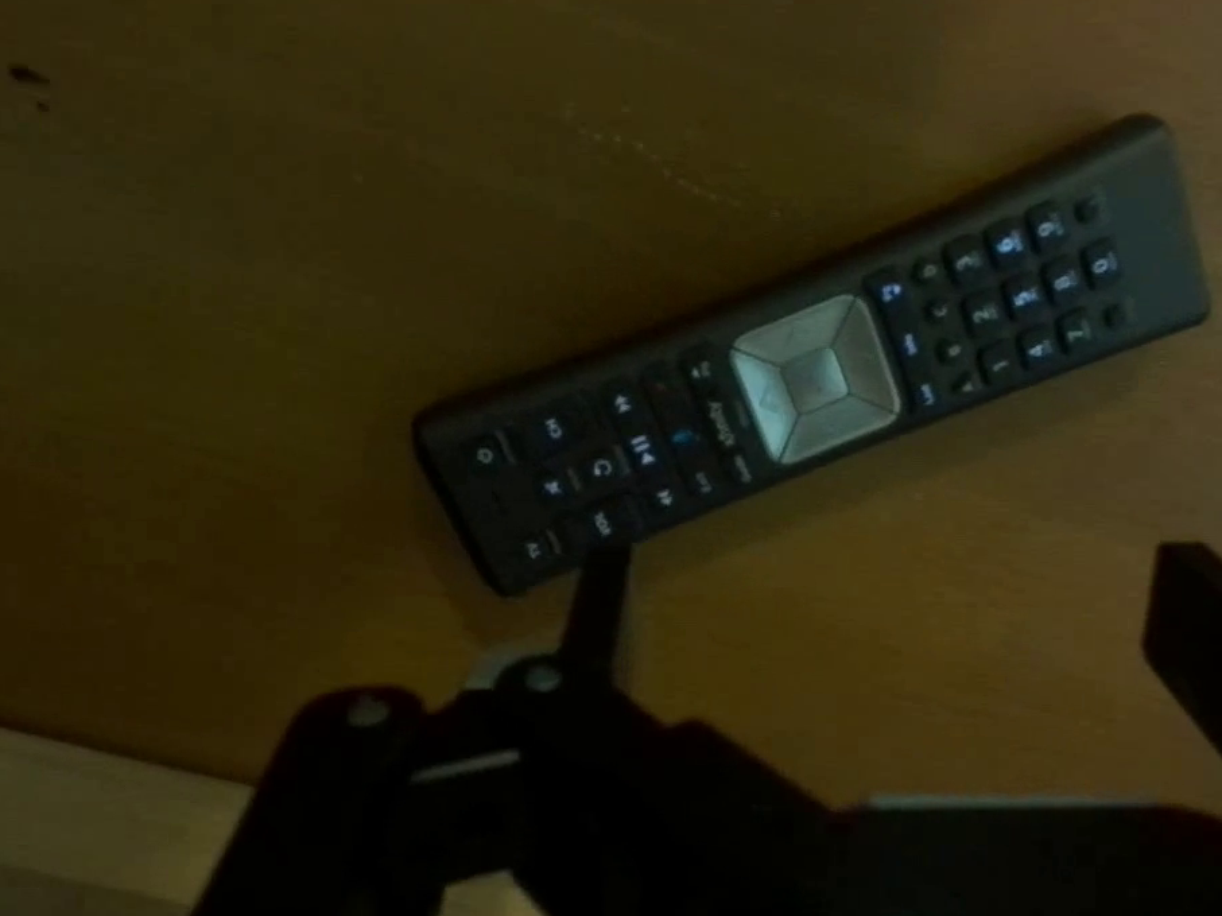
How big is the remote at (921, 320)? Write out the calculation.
Real size ≈ 18.7 cm
Opposite edges: (450, 518), (1187, 210)
Apparent size = √((1187 - 450)² + (518 - 210)²) = 799 px
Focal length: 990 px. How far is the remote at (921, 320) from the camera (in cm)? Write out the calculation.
Distance from the camera = focal length × real size / apparent size = 990 × 18.7 / 799 = 23.2 cm
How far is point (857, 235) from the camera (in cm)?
24.7
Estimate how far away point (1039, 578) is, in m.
0.282
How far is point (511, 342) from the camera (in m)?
0.250
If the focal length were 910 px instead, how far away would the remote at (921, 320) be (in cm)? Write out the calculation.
Distance from the camera = focal length × real size / apparent size = 910 × 18.7 / 799 = 21.3 cm
